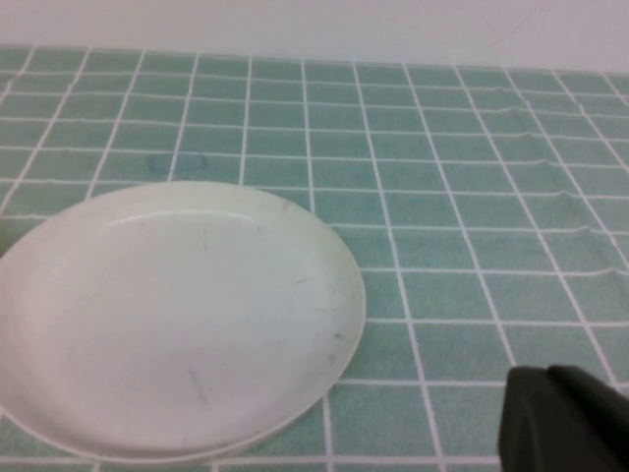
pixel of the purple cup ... not found
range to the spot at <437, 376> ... 29.7 centimetres
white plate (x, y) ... <167, 315>
